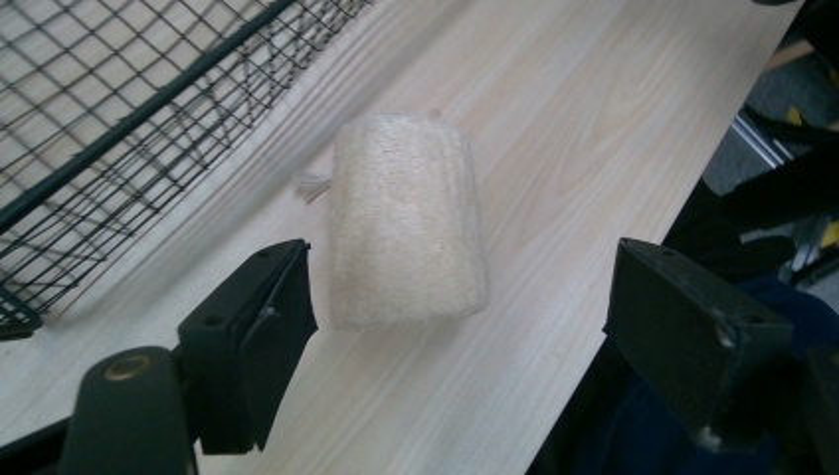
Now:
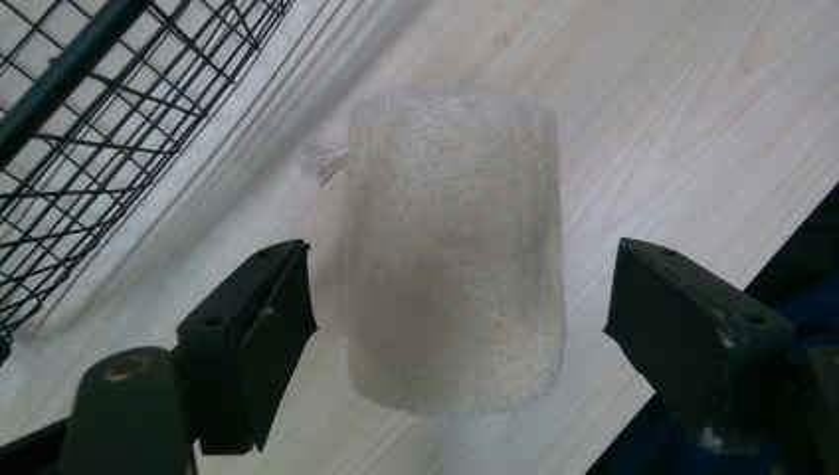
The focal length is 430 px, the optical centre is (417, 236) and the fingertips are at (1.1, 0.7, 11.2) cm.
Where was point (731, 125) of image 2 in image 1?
[597, 172]
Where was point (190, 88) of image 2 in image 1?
[217, 130]
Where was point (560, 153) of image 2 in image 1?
[479, 188]
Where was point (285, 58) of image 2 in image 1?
[286, 118]
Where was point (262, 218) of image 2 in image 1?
[260, 229]
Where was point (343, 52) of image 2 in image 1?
[326, 116]
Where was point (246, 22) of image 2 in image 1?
[259, 93]
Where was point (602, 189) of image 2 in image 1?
[514, 214]
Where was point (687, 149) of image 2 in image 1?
[570, 188]
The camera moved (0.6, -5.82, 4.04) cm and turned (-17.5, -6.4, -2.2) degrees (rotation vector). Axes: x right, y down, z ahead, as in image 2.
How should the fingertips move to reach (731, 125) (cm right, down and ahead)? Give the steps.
Same point in image 1: (597, 172)
Lens distortion: small
Corrected for the turn = (597, 172) rotated by (17.5, 6.4, 2.2) degrees = (684, 27)
Disparity in y = 27 − 125 = -98 px
Pixels from centre = 27 − 236 = -209 px
Depth = (focal length × move down − pixels from centre × move ahead) / disparity = (430 × (-5.82) − (-209) × 4.04) / (-98) = (-2502.6 − (-844.36)) / (-98) = -1658.24 / (-98) = 16.9 cm
Right of the camera ≈ 12.5 cm
Down from the camera ≈ -4.4 cm
From the fingertips = (right, down, depth) − fingertips = (12.5, -4.4, 16.9) − (1.1, 0.7, 11.2) = (11.4, -5.1, 5.7) cm
Between the fingers? no
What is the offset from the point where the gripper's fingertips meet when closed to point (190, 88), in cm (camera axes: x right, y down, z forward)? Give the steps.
Same point in image 1: (217, 130)
Lens distortion: small
Corrected for the turn = (217, 130) rotated by (17.5, 6.4, 2.2) degrees = (258, -24)
Disparity in y = -24 − 88 = -112 px
Pixels from centre = -24 − 236 = -260 px
Depth = (focal length × move down − pixels from centre × move ahead) / disparity = (430 × (-5.82) − (-260) × 4.04) / (-112) = (-2502.6 − (-1050.4)) / (-112) = -1452.2 / (-112) = 13.0 cm
Right of the camera = (x − centre x) × depth / focal length = (190 − 417) × 13.0 / 430 = -6.9 cm
Down from the camera = (y − centre y) × depth / focal length = (88 − 236) × 13.0 / 430 = -4.5 cm
From the fingertips = (right, down, depth) − fingertips = (-6.9, -4.5, 13.0) − (1.1, 0.7, 11.2) = (-8.0, -5.2, 1.8) cm
Between the fingers? no
